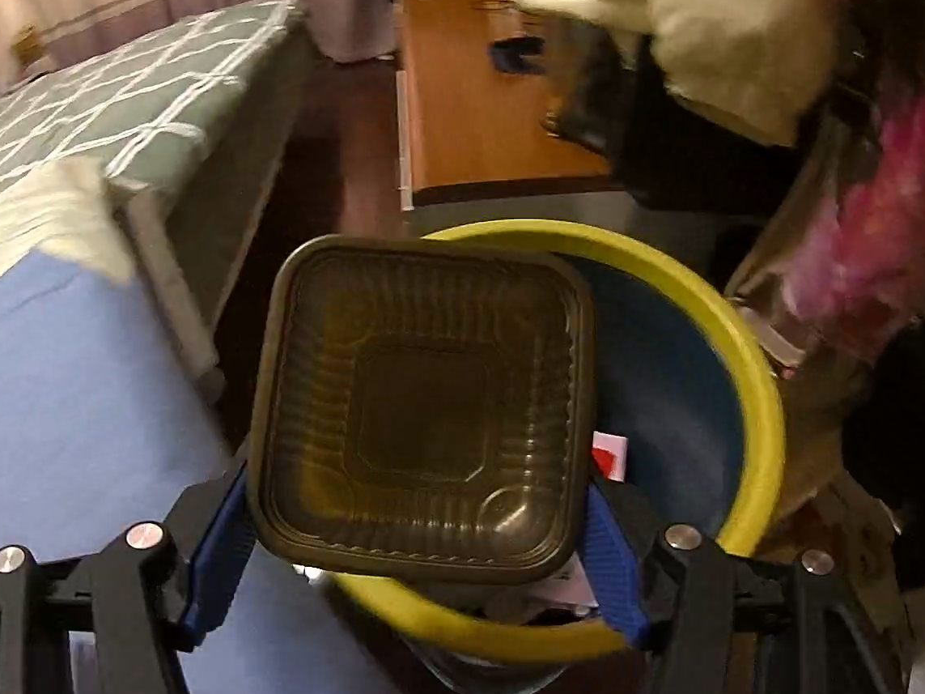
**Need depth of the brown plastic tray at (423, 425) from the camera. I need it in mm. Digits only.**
99

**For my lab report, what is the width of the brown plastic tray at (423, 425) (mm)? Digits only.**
67

